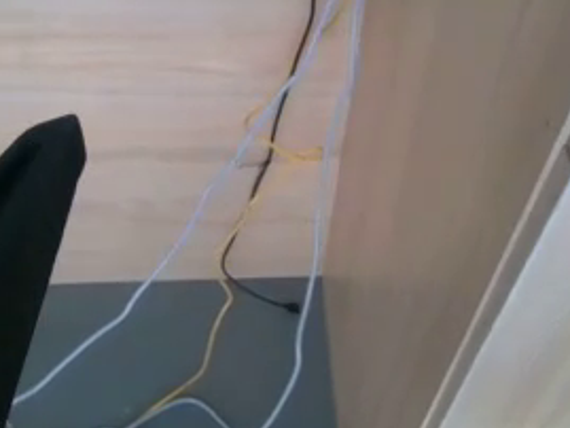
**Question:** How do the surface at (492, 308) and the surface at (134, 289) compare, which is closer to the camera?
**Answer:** surface at (492, 308)

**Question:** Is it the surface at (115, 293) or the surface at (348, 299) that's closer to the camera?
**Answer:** surface at (348, 299)

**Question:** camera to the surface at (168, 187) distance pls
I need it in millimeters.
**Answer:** 1029

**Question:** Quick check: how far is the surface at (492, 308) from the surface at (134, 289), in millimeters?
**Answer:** 816

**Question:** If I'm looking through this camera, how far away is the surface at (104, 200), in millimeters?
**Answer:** 1045

